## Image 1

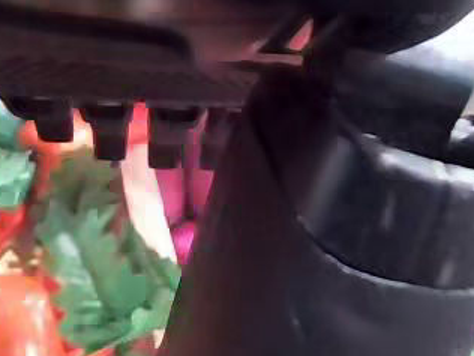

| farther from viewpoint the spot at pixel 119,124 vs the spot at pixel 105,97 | the spot at pixel 119,124 |
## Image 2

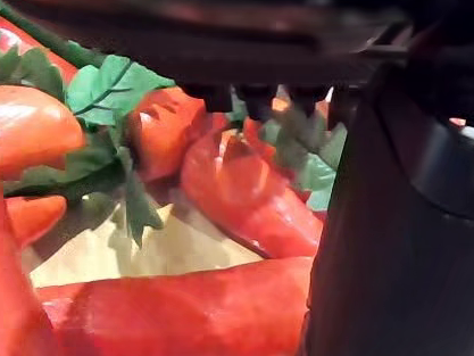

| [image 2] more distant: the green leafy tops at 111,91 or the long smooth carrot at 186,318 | the green leafy tops |
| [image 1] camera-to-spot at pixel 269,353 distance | 2.2 in |
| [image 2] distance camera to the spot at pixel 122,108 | 6.7 in |
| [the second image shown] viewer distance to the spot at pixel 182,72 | 2.6 in |
